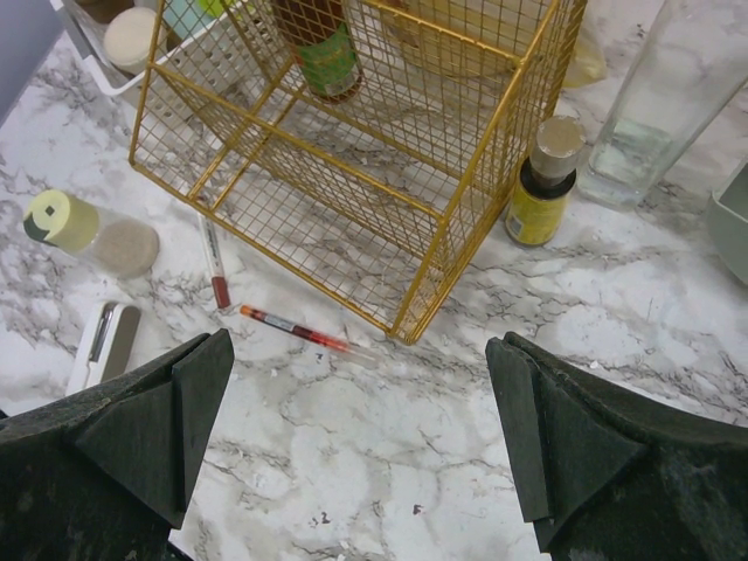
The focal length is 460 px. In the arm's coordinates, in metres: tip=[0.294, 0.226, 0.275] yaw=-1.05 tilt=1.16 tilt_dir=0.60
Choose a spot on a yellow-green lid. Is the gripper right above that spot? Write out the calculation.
Yellow-green lid: at (59, 219)
Going straight down, the gripper lands at: (431, 387)
Offset right in the picture ≈ -0.295 m
Offset up in the picture ≈ 0.139 m
Picture right, in the arm's axes = (cos(yaw), sin(yaw)) = (cos(-1.05), sin(-1.05)) = (0.498, -0.867)
Picture up, in the arm's axes = (-sin(yaw), cos(yaw)) = (0.867, 0.498)
Move = offset right × picture right + offset up × picture up = -0.295 × (0.498, -0.867) + 0.139 × (0.867, 0.498) = (-0.026, 0.325) m
New position = tip + move = (0.294, 0.226) + (-0.026, 0.325) = (0.268, 0.551) m
Length of the move = √((-0.026)² + 0.325²) = 0.326 m
Lined up (within 0.02 m)? 0.326 ≥ 0.02, so no
